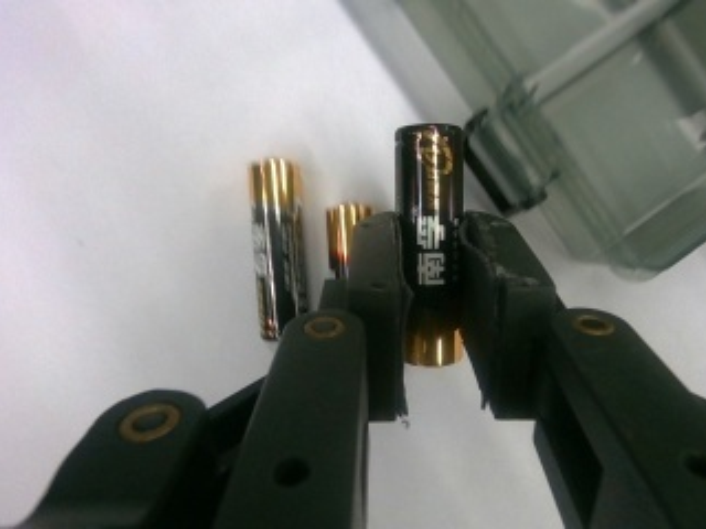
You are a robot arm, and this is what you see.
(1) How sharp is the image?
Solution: Slightly blurry and grainy
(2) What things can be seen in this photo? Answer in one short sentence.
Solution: Three black and gold batteries, a clear greenish plastic container and a dark two-fingered gripper are on or above a white surface.
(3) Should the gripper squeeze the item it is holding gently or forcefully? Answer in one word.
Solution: Gently
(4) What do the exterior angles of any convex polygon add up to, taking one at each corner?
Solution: They always add up to 360 degrees.
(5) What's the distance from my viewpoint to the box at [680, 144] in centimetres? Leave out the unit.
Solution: 13.2
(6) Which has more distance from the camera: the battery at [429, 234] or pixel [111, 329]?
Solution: pixel [111, 329]
